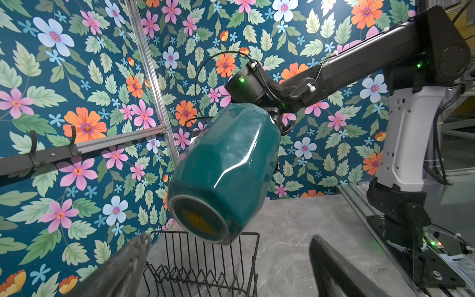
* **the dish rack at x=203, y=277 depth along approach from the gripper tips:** 19.5 centimetres
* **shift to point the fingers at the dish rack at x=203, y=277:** left: 6.1 centimetres and down: 39.9 centimetres
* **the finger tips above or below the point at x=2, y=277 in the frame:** above
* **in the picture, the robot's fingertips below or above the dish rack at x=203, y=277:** above
